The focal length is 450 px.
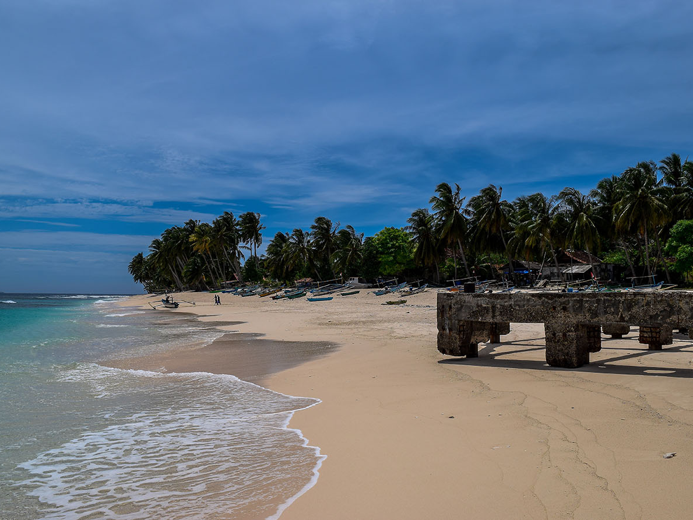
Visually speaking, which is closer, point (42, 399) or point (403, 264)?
point (42, 399)

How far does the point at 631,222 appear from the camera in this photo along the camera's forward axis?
40703mm

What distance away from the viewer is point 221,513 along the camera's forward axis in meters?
4.29

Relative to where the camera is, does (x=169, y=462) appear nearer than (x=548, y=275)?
Yes

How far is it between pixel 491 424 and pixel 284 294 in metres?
49.5

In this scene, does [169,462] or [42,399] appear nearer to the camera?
[169,462]

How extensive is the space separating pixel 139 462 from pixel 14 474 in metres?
1.54

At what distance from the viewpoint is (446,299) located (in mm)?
10986

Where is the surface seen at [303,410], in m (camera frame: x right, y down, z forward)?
(-0.76, 2.69, 7.95)

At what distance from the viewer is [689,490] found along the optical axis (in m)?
4.08

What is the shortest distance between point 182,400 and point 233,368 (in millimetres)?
3738

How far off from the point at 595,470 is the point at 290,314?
29.6 meters

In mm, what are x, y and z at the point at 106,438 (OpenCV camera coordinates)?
(-3704, 2757, 6799)

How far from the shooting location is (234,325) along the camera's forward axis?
28.5 metres

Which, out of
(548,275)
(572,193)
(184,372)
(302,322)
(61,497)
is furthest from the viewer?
(548,275)

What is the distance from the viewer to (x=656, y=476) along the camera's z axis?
439 cm

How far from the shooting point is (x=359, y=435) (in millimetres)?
6256

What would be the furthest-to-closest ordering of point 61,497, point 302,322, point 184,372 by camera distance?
1. point 302,322
2. point 184,372
3. point 61,497

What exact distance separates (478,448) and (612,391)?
3622 millimetres

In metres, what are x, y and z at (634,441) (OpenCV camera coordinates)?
(3.41, 2.15, 5.32)

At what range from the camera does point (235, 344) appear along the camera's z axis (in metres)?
18.1

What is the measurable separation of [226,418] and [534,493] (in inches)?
205

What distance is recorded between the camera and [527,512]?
3.87 metres
